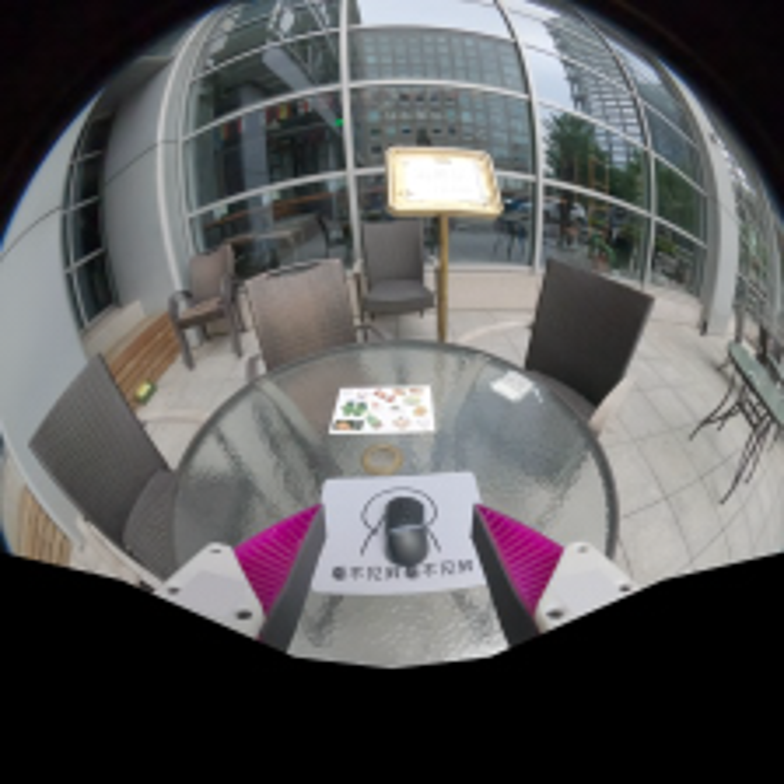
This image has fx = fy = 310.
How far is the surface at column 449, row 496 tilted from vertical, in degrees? 89
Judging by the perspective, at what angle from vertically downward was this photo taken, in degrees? 53
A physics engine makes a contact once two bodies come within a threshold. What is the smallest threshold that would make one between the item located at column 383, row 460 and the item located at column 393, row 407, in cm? 4.5
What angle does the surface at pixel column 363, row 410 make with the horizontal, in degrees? 1
